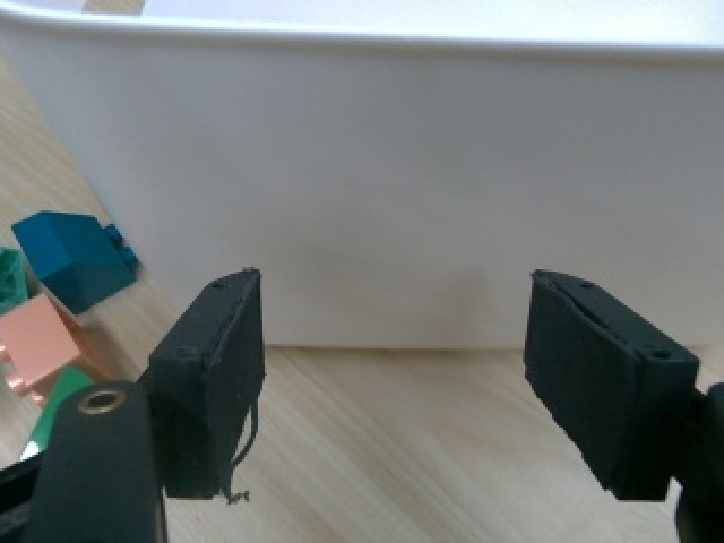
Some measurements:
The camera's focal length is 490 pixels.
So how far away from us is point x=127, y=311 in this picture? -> 20.9 cm.
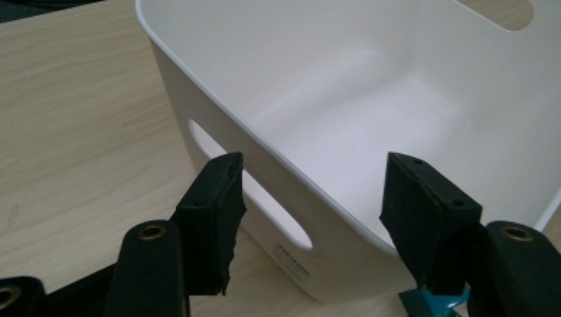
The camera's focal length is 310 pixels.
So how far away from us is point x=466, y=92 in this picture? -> 30.5 cm.
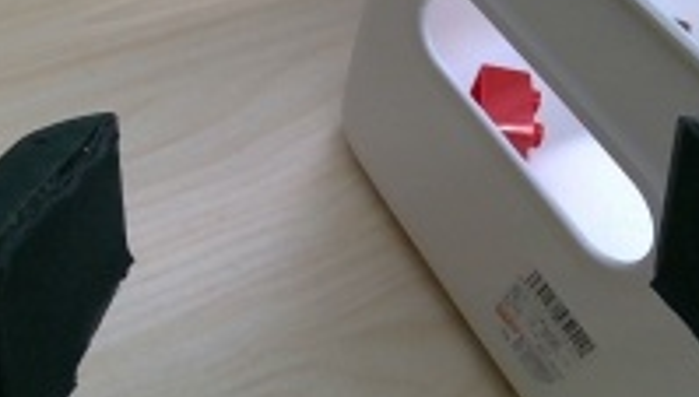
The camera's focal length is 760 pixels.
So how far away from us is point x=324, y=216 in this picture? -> 27.7 cm.
